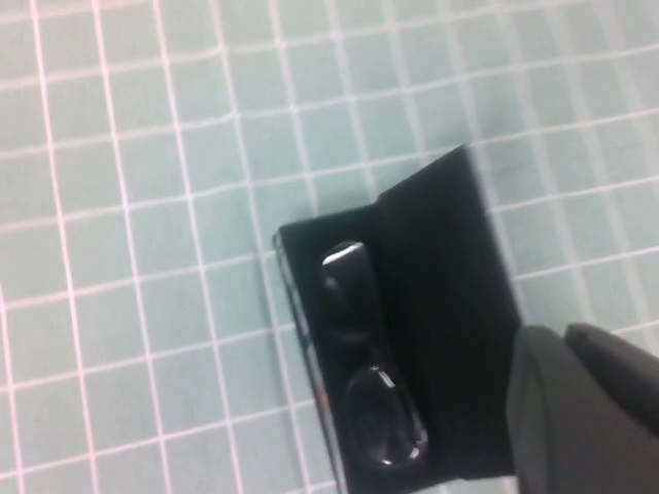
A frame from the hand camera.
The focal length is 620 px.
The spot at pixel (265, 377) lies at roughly 0.39 m from the camera.
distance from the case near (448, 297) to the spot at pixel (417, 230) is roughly 0.04 m
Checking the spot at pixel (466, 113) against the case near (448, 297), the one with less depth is the case near (448, 297).
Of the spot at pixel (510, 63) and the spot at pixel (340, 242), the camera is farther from the spot at pixel (510, 63).
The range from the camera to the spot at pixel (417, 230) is 0.36 m.
